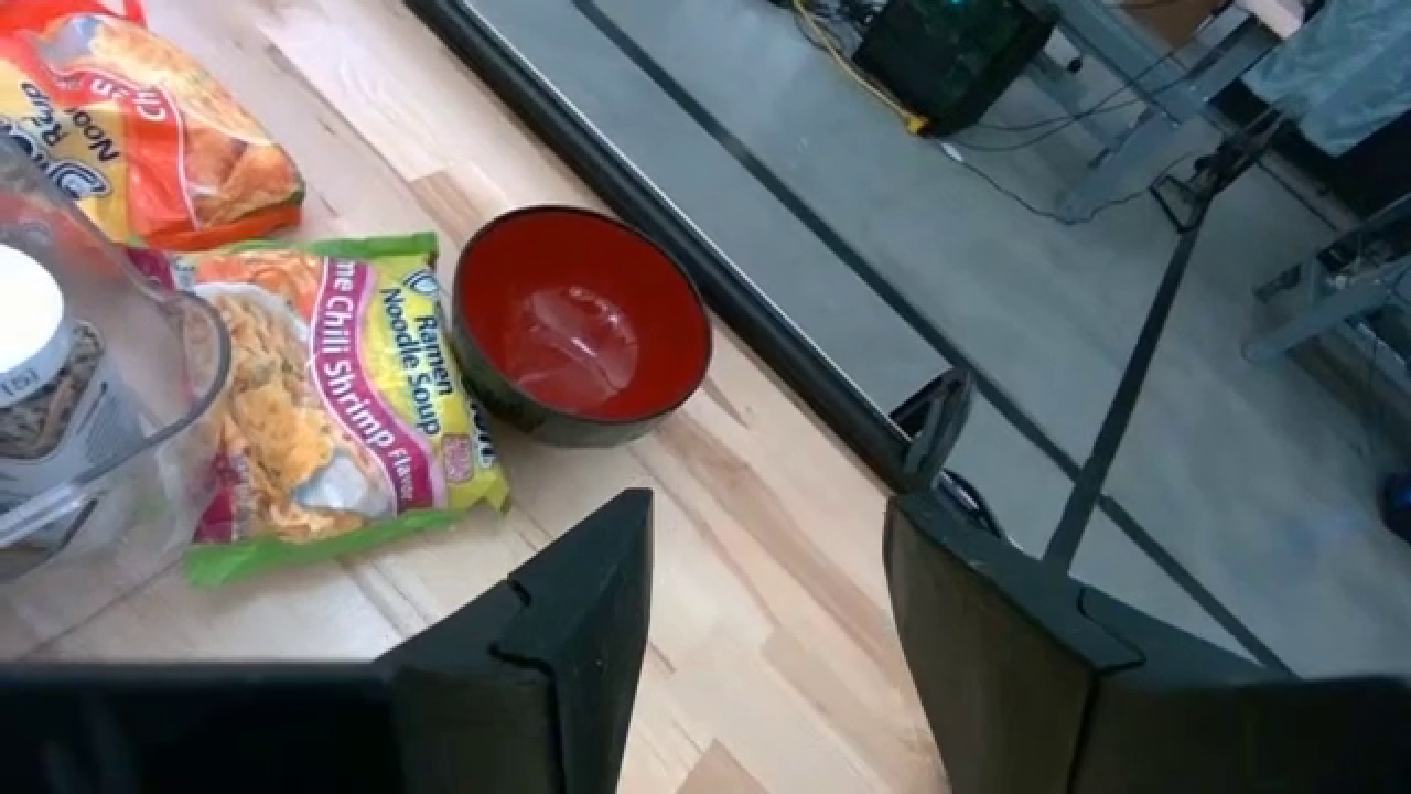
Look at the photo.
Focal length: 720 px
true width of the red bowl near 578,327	11.6 cm
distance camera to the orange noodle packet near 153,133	29.6 cm
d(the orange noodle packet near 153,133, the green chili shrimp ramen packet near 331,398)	14.2 cm
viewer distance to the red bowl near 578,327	33.7 cm
